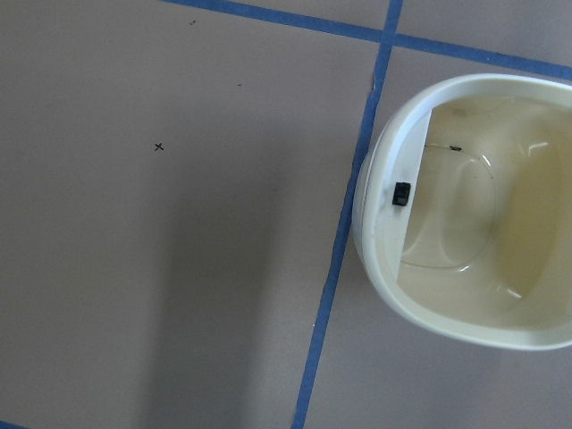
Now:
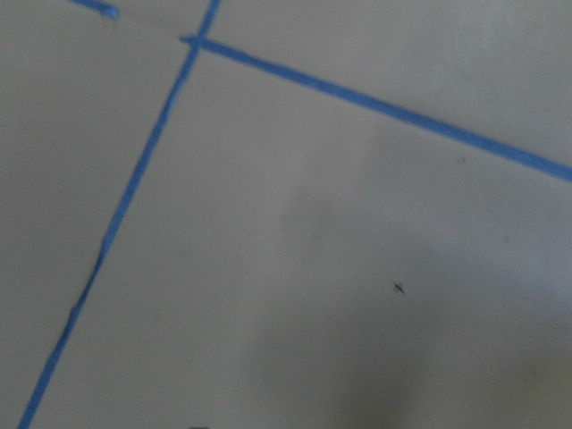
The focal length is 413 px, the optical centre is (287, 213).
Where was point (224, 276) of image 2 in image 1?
[8, 172]
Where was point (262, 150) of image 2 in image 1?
[15, 47]
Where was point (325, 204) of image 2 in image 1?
[82, 86]
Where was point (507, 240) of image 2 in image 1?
[239, 86]
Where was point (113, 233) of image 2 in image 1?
out of view
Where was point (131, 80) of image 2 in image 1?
out of view
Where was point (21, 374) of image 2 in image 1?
out of view
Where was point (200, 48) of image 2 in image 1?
out of view
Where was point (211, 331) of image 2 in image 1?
[8, 223]
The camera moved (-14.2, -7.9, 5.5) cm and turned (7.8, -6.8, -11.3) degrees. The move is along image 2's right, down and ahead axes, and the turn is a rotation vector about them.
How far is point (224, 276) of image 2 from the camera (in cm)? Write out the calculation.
Match in image 1: (8, 172)
Lens distortion: small
With the camera's turn undone = (8, 172) rotated by (-7.8, 6.8, 11.3) degrees = (84, 184)
Shift in x = 84 - 224 = -140 px
Pixels from centre = 84 - 287 = -203 px
Depth = (focal length × move right - pixels from centre × move ahead) / shift = (413 × (-14.2) - (-203) × 5.5) / (-140) = (-5864.6 - (-1116.5)) / (-140) = -4748.1 / (-140) = 33.9 cm
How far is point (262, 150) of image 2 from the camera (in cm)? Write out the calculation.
Match in image 1: (15, 47)
Lens distortion: small
With the camera's turn undone = (15, 47) rotated by (-7.8, 6.8, 11.3) degrees = (119, 77)
Shift in x = 119 - 262 = -143 px
Pixels from centre = 119 - 287 = -168 px
Depth = (focal length × move right - pixels from centre × move ahead) / shift = (413 × (-14.2) - (-168) × 5.5) / (-143) = (-5864.6 - (-924)) / (-143) = -4940.6 / (-143) = 34.5 cm
